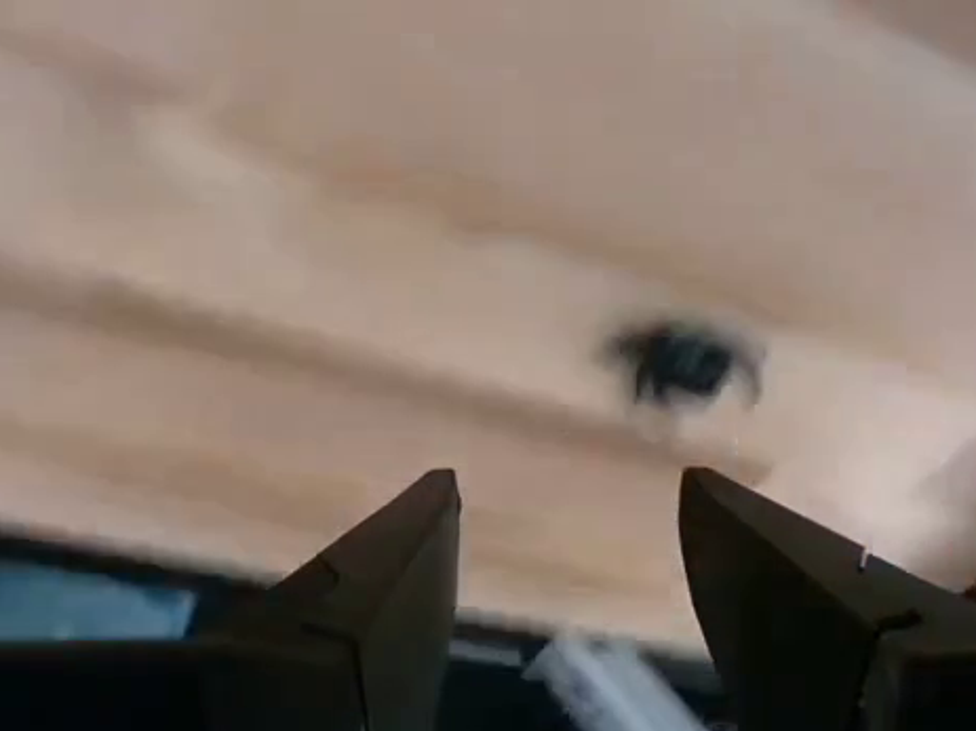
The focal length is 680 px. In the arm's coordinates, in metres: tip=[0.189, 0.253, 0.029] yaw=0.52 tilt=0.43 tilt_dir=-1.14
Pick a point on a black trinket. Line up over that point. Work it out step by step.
Black trinket: pixel (681, 363)
Going straight down, the gripper lands at: (575, 346)
Error right in the picture ≈ 0.020 m
Error up in the picture ≈ -0.002 m
Picture right, in the arm's axes = (cos(yaw), sin(yaw)) = (cos(0.52), sin(0.52)) = (0.868, 0.497)
Picture up, in the arm's axes = (-sin(yaw), cos(yaw)) = (-0.497, 0.868)
Move = error right * picture right + error up * picture up = 0.020 * (0.868, 0.497) + (-0.002) * (-0.497, 0.868) = (0.018, 0.008) m
Target = tip + move = (0.189, 0.253) + (0.018, 0.008) = (0.207, 0.261) m
Length of the move = sqrt(0.018^2 + 0.008^2) = 0.01970 m
Lined up before moving (within 0.02 m)? 0.01970 < 0.02, so yes
